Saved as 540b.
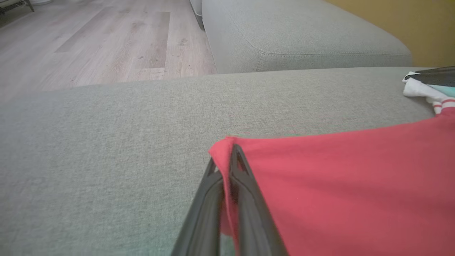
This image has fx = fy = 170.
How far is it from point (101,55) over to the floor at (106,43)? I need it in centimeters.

approximately 19.5 centimeters

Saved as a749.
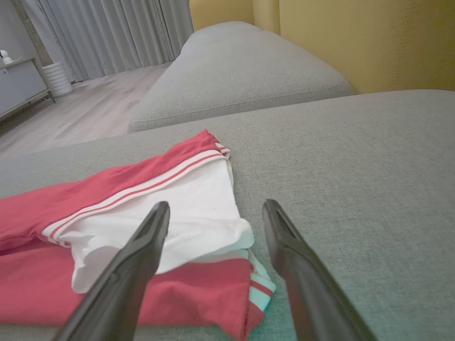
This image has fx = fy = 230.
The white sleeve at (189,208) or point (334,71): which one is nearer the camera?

the white sleeve at (189,208)

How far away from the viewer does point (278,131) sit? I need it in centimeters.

approximately 28.7 centimeters

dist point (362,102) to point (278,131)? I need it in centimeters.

approximately 14.5 centimeters

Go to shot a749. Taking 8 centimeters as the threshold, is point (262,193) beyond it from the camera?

yes

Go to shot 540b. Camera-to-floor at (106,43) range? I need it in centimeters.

approximately 117.9 centimeters

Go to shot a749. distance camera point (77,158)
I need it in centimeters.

approximately 32.2 centimeters

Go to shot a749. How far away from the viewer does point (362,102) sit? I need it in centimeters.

approximately 34.1 centimeters

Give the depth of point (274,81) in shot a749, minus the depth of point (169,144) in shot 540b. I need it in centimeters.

40.4 centimeters

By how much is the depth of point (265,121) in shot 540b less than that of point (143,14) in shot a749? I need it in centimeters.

289.9 centimeters

